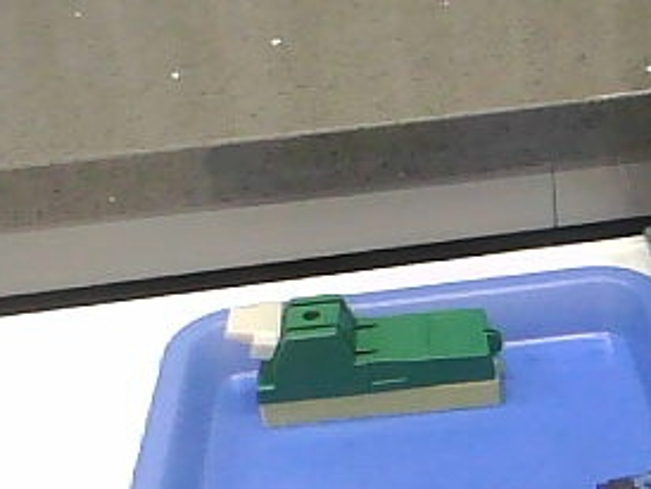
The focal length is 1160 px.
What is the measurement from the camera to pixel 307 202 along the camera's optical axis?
68.2 cm

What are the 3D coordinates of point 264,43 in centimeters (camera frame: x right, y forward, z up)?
(-4.1, 78.9, 13.6)

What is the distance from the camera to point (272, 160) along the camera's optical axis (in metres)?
0.666

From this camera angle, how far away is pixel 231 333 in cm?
56.8

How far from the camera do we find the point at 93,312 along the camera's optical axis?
27.58 inches

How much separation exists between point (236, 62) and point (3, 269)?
0.195 meters

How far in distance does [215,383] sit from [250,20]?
1.054 ft

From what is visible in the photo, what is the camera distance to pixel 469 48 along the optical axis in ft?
2.408

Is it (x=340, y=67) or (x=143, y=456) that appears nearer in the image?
(x=143, y=456)

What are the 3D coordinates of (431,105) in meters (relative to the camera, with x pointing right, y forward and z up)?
(0.061, 0.666, 0.080)

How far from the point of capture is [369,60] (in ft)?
2.415

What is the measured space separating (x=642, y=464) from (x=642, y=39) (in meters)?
0.299

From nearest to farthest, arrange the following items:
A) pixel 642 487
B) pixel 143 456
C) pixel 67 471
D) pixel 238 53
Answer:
pixel 642 487
pixel 143 456
pixel 67 471
pixel 238 53

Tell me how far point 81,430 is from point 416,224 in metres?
0.222

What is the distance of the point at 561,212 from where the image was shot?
0.687m

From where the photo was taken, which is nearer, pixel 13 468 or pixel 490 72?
pixel 13 468

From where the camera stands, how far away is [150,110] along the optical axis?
0.713 metres

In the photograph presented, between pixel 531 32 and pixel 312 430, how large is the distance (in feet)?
1.040

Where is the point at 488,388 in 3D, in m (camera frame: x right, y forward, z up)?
(0.079, 0.566, -0.070)

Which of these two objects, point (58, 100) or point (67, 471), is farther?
point (58, 100)

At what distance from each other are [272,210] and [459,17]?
206 mm

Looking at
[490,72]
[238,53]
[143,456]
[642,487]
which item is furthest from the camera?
[238,53]

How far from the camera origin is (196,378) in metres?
0.595
